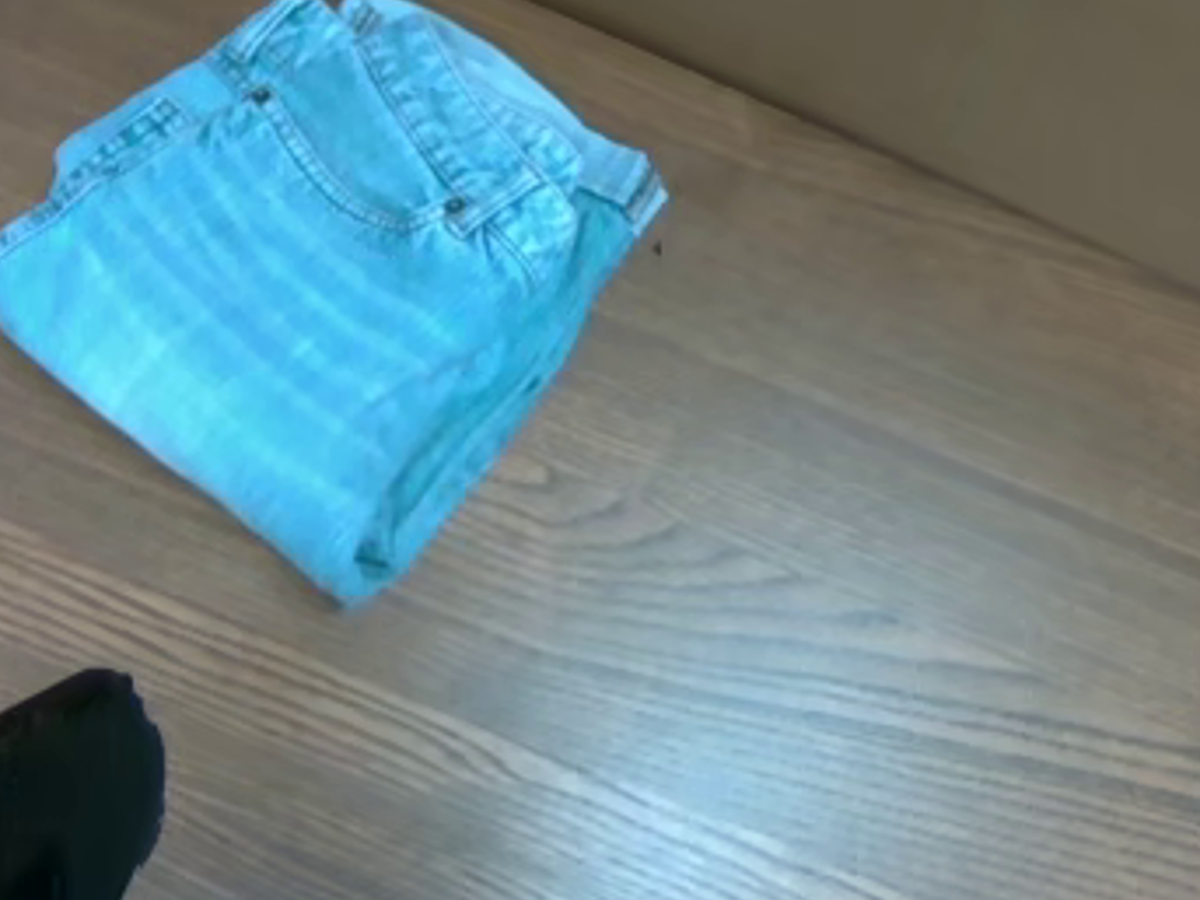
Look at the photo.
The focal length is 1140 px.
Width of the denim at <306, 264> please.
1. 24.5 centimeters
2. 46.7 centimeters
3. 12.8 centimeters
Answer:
1. 24.5 centimeters
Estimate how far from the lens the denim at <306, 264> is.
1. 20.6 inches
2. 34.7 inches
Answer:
1. 20.6 inches
